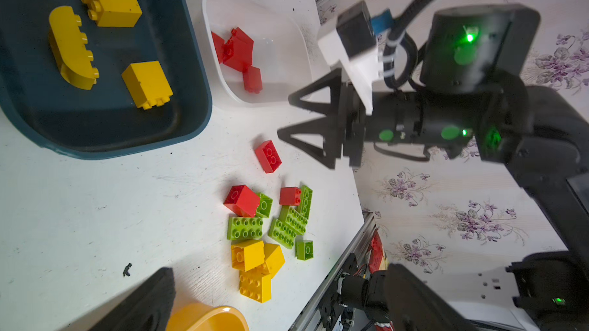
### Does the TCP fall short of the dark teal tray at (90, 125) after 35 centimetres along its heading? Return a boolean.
False

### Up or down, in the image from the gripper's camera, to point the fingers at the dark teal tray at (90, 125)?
up

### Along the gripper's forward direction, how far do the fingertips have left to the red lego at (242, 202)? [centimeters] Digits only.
20

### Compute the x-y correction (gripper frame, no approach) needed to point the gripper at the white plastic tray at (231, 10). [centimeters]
left: 8, up: 12

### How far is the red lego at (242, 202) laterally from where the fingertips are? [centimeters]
left: 6

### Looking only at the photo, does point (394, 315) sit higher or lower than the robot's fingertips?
Lower

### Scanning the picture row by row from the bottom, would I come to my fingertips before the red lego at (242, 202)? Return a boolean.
True

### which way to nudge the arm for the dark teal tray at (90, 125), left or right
left

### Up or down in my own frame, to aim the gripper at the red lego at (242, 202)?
down

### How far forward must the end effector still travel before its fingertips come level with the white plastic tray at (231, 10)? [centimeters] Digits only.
35

